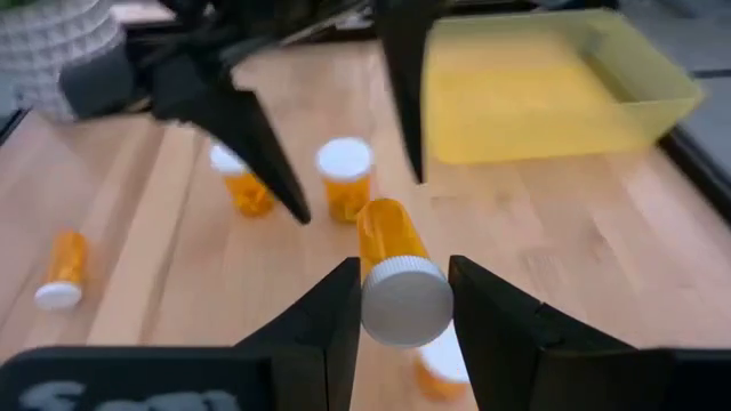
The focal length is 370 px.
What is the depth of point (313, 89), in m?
0.471
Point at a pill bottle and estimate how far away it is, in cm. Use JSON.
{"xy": [346, 153], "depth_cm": 29.9}
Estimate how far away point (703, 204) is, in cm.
33.7
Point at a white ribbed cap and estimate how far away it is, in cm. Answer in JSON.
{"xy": [442, 360], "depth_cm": 19.7}
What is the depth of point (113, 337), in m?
0.276
